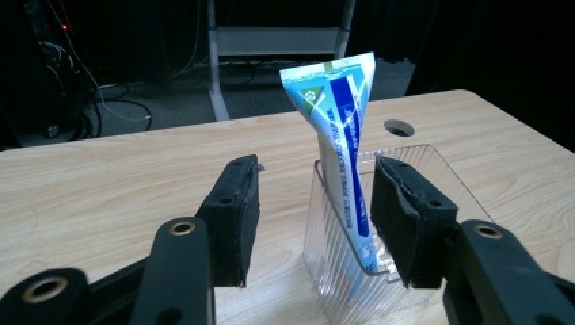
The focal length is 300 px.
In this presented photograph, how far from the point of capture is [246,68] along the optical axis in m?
1.989

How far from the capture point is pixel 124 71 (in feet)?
5.151

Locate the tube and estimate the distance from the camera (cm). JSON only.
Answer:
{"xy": [342, 148], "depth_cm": 17.5}

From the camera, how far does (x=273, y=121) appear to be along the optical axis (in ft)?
1.491

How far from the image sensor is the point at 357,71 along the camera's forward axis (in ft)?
0.597

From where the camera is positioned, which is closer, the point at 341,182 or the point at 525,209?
the point at 341,182

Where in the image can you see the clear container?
(433, 176)

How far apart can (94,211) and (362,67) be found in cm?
29.5

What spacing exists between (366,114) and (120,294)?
483 millimetres

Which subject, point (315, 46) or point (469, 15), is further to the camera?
point (315, 46)

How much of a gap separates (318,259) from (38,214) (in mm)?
281

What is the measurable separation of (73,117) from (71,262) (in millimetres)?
1349

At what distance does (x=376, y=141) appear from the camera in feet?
1.453

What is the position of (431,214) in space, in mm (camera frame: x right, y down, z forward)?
(35, 13, 71)

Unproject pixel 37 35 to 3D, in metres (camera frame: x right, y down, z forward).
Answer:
(-1.127, -0.572, 1.315)

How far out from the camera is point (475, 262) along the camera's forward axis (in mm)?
58

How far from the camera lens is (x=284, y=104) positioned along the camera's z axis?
1706 mm

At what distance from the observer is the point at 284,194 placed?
34.6 cm

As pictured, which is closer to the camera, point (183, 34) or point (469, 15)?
point (469, 15)
